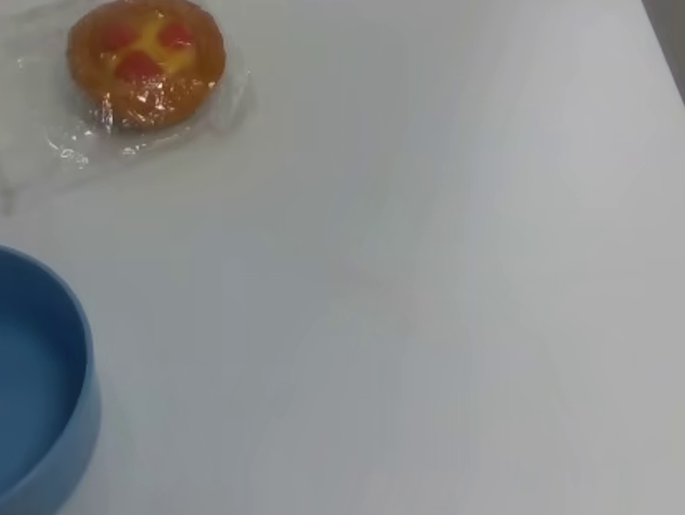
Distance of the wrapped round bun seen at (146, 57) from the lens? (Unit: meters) 0.456 meters.
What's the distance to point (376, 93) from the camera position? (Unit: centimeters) 49.6 centimeters.
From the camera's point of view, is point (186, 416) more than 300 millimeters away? Yes.
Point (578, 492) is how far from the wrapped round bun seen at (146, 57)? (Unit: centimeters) 26.5 centimeters.
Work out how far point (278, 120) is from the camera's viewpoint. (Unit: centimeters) 48.2 centimeters.
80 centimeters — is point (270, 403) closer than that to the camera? Yes.
